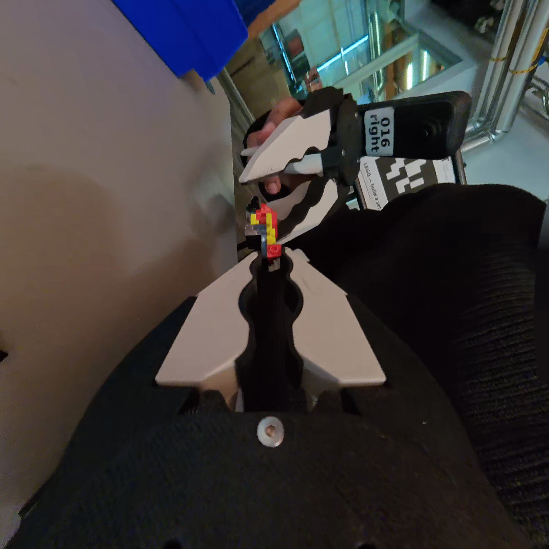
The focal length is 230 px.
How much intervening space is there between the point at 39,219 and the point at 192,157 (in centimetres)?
18.5

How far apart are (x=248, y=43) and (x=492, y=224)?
14.415 ft

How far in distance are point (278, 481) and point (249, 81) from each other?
15.337 feet

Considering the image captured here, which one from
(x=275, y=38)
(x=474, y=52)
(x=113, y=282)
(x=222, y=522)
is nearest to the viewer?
(x=222, y=522)

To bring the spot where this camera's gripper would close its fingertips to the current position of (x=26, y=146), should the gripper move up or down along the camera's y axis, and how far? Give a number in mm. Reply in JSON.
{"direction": "up", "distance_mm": 49}

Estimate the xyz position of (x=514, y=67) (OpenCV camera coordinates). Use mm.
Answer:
(1968, -1697, 1886)

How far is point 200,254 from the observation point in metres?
0.214

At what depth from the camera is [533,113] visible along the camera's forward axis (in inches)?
89.22

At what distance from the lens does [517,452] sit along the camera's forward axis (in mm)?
141

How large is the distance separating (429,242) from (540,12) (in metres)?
2.778

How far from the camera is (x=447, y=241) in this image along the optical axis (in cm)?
24.0

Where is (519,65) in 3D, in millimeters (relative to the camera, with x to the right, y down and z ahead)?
(1977, -1682, 1855)

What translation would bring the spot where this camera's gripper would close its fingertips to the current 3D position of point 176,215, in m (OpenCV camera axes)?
(-0.086, -0.037, 0.050)

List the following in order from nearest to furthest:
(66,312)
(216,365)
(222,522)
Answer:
(222,522) → (216,365) → (66,312)

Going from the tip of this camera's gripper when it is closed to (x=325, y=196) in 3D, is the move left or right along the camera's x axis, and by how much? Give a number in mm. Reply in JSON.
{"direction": "right", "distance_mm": 44}

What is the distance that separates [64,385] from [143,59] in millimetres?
304

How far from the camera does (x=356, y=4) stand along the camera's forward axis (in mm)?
4245

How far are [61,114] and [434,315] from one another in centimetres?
30.4

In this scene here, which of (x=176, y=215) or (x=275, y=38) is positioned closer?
(x=176, y=215)

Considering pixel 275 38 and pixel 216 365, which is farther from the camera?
pixel 275 38

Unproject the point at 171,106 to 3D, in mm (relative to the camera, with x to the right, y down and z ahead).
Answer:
(-114, -188, 257)

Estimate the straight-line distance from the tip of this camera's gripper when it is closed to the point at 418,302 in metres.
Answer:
0.154

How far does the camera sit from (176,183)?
217 millimetres

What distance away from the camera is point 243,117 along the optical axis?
3.563m

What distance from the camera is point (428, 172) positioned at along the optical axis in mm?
724

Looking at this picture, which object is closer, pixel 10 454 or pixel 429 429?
pixel 429 429

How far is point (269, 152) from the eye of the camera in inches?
5.58
